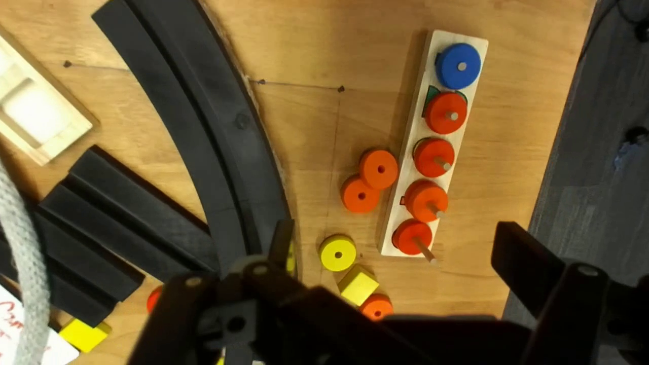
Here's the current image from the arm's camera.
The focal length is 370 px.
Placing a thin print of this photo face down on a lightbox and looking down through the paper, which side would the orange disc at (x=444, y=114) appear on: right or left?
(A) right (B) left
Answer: B
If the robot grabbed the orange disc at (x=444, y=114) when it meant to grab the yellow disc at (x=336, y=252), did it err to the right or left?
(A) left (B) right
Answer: B
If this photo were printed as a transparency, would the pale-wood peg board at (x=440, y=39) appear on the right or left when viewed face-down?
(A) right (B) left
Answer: B
